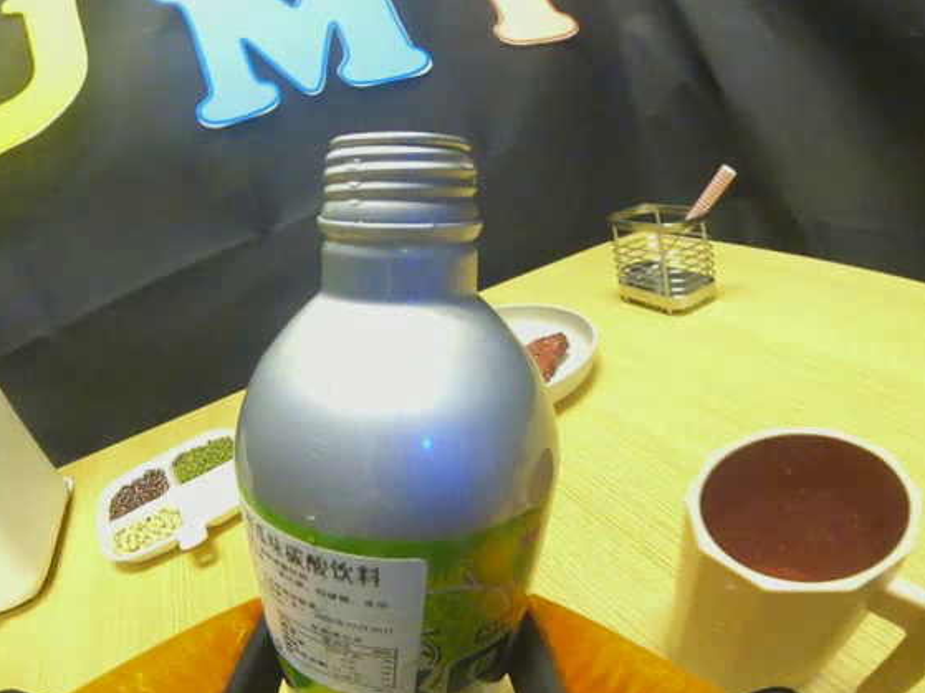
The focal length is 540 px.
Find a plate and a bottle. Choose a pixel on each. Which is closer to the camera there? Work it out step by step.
Plate: pixel (531, 316), depth ~ 51.7 cm
Bottle: pixel (399, 420), depth ~ 8.2 cm
Compare the depths: 8.2 < 51.7
Closer: bottle
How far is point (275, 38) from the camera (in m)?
0.54
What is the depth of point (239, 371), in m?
0.66
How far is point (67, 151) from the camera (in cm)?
49.0
